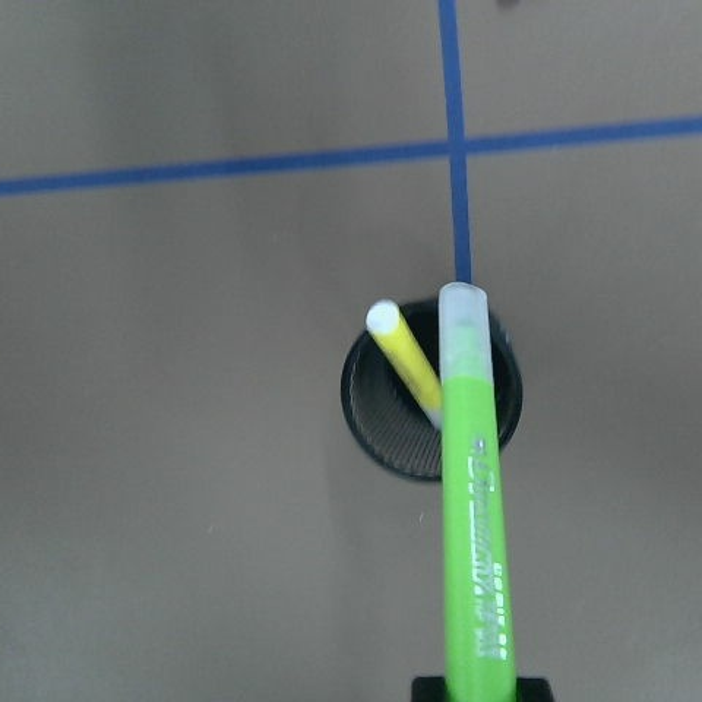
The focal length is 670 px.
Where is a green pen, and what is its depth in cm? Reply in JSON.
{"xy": [477, 613], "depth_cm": 16.4}
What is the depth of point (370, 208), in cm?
42.3
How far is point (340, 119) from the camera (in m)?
0.42
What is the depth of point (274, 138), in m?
0.42
